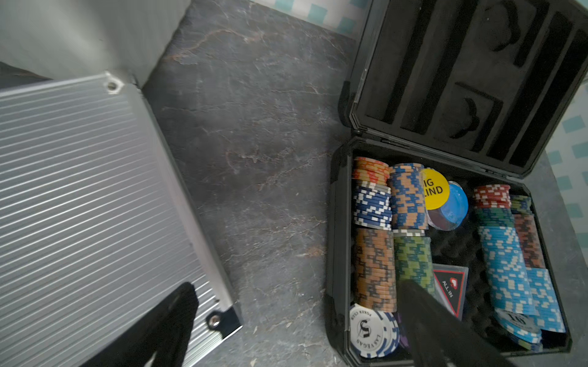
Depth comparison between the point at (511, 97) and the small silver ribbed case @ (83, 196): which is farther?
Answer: point at (511, 97)
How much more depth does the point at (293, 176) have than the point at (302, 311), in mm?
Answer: 38
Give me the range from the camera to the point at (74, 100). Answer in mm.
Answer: 144
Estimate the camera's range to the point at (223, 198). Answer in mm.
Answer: 219
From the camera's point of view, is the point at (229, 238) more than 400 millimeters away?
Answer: No.
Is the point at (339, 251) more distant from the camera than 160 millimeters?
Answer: Yes.
